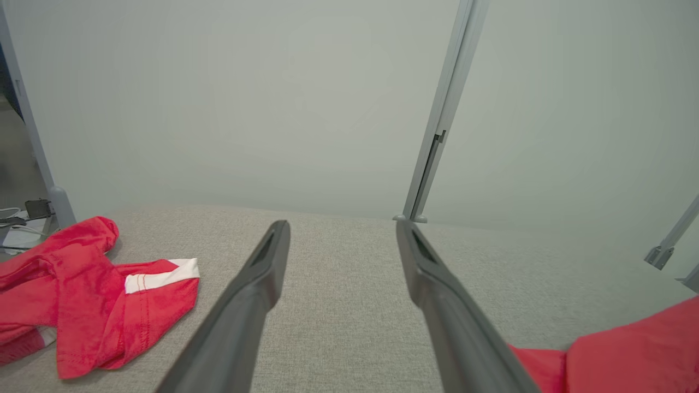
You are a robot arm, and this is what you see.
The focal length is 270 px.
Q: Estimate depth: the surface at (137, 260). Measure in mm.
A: 315 millimetres
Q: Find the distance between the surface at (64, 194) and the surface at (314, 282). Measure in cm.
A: 82.8 centimetres
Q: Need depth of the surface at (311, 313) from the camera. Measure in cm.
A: 27.7 centimetres
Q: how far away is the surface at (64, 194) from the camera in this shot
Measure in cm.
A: 68.7 centimetres
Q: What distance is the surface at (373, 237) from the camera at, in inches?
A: 17.1 inches
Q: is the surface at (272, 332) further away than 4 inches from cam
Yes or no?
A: Yes
